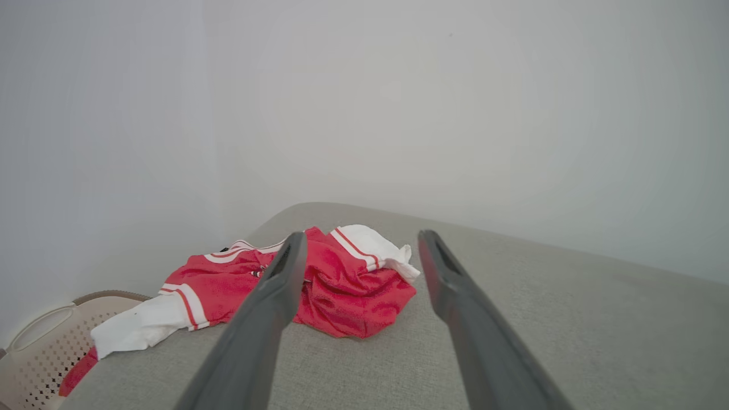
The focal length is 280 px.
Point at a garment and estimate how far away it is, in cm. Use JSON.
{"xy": [357, 291], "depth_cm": 25.7}
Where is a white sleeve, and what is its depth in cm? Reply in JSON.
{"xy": [143, 325], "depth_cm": 26.2}
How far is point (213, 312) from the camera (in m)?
0.282
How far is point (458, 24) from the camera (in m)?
0.499
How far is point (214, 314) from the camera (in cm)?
28.2
